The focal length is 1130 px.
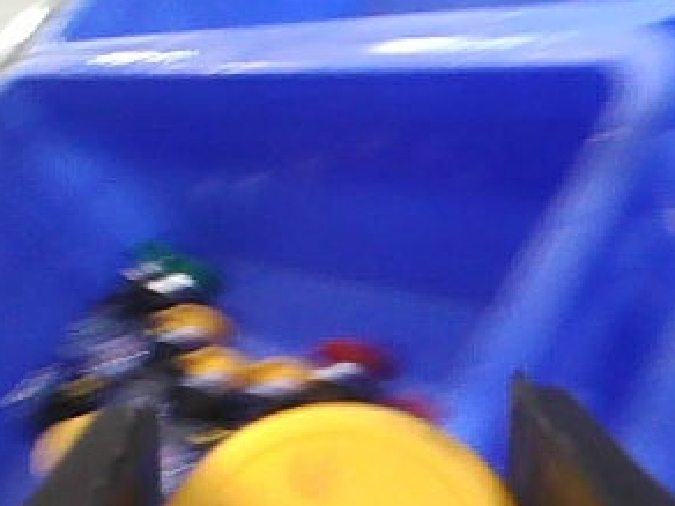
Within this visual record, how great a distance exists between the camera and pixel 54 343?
0.64 m

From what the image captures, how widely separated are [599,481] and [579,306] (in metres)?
0.20

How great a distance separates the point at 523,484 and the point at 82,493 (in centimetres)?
4.2

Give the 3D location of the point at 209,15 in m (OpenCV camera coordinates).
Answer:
(-0.080, -0.148, 0.694)

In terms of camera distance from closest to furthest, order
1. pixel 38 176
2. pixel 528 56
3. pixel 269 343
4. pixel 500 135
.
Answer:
1. pixel 528 56
2. pixel 500 135
3. pixel 269 343
4. pixel 38 176

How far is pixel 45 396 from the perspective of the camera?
60.5cm

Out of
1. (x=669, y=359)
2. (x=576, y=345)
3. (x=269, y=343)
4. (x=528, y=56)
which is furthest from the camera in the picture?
(x=269, y=343)

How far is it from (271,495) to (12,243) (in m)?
0.54

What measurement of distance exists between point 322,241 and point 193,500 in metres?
0.45

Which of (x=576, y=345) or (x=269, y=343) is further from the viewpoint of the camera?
(x=269, y=343)

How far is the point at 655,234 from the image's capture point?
12.34 inches

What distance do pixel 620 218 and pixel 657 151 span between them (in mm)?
26

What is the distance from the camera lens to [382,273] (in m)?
0.54

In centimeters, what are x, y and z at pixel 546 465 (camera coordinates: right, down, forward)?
(1.8, 1.9, 10.2)

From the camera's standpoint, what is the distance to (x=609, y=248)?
0.30 metres

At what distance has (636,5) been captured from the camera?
1.073ft

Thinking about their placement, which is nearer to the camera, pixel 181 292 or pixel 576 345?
pixel 576 345

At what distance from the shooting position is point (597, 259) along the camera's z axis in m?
0.29

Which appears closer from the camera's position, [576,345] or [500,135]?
[576,345]

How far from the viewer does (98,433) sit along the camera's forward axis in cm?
10.6

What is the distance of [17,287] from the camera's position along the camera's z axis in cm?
62.1

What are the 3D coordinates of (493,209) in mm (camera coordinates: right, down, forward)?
(61, -17, 446)

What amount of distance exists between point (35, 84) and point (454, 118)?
28.9cm
